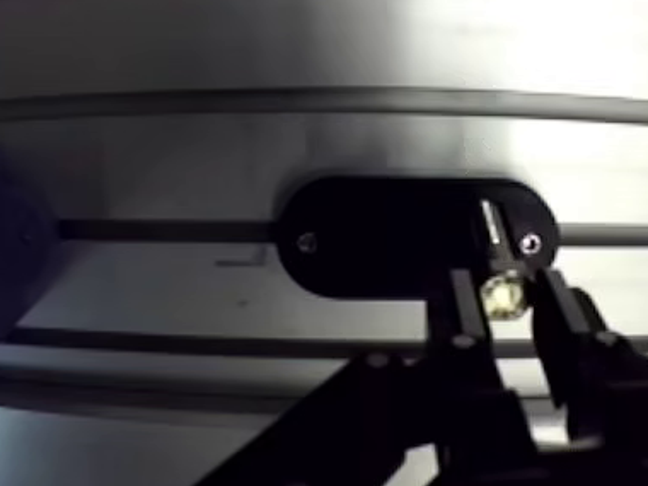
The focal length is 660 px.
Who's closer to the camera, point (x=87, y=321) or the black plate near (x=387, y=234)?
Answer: Looks like the black plate near (x=387, y=234).
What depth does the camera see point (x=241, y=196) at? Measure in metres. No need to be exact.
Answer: Estimated at 0.24 m.
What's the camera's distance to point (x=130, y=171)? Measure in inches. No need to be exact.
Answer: 10 in, roughly.
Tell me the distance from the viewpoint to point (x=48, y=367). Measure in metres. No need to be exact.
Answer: The camera is 0.28 m from point (x=48, y=367).
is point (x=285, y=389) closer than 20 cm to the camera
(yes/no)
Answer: no
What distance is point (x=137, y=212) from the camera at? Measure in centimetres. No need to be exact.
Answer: 25 cm from the camera.
